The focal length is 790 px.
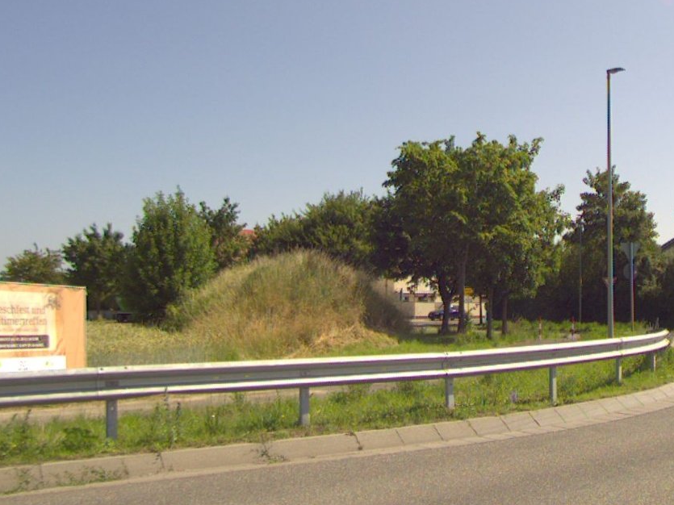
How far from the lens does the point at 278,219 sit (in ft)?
174

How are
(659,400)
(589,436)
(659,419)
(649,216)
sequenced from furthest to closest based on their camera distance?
1. (649,216)
2. (659,400)
3. (659,419)
4. (589,436)

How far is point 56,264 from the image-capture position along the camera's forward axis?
75242 millimetres

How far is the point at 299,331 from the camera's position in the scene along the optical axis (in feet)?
78.5

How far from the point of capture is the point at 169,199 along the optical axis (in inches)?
1796

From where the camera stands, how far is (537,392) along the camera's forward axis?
10954 mm

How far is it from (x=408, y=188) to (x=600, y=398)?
65.4 ft

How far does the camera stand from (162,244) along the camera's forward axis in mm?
43535

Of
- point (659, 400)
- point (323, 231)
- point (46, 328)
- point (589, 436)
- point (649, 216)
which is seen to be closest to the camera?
point (589, 436)

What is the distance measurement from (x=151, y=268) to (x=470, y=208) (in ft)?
66.0

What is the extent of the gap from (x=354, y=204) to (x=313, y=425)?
4480 cm

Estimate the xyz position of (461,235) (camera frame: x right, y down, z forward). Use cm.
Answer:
(459, -59, 2886)

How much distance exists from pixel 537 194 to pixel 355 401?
23.1m

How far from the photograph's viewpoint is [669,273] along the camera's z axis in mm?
51526

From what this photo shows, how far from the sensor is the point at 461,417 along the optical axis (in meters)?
8.99

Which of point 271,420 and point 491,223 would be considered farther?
point 491,223

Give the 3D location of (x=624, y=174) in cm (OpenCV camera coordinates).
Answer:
(2066, -540, 5563)

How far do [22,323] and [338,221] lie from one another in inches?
1486

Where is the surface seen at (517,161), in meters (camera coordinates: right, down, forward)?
(7.79, -3.76, 33.72)

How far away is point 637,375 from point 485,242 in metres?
19.7

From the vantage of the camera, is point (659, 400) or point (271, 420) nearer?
point (271, 420)

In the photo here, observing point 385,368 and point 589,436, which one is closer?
point 589,436

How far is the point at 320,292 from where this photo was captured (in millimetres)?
25883
